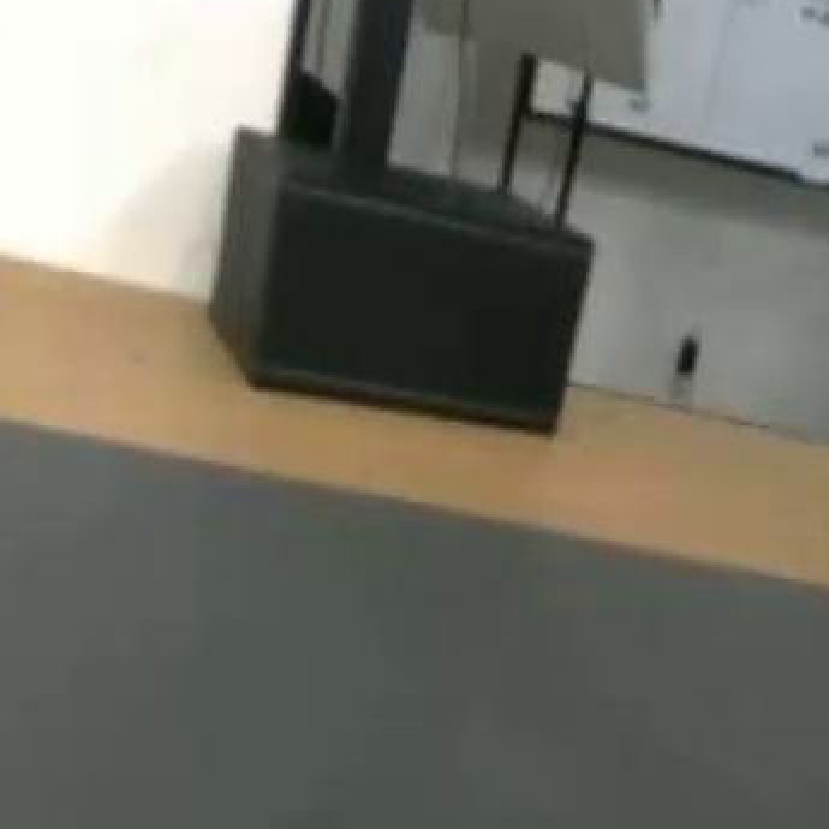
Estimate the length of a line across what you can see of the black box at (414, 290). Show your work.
True size ~ 22.2 cm
Edge pixels: (221, 251), (577, 323)
Apparent size = sqrt((577 - 221)**2 + (323 - 251)**2) = 363 px
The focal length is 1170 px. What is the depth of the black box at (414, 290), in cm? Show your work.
Distance from the camera = focal length * true size / apparent size = 1170 * 22.2 / 363 = 71.6 cm
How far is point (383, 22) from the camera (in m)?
0.903
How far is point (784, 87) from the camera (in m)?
2.879
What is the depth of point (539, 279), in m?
0.712
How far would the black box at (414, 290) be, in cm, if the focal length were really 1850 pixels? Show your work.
Distance from the camera = focal length * true size / apparent size = 1850 * 22.2 / 363 = 113.1 cm
